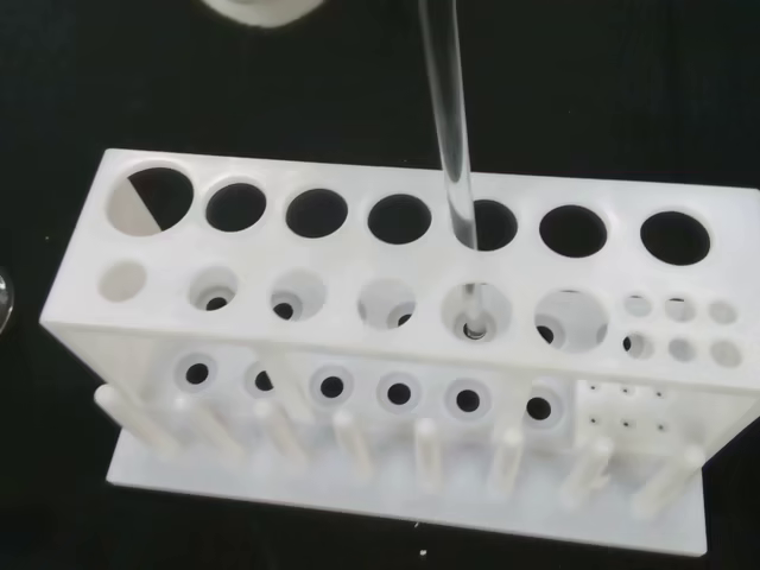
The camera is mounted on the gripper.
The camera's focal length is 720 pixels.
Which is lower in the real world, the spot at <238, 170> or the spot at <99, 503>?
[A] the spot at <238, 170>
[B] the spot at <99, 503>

B

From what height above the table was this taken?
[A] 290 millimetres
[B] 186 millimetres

A

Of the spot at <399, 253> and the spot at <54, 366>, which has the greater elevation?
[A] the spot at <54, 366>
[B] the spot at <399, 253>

B

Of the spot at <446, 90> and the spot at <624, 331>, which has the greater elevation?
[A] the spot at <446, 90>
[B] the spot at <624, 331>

A

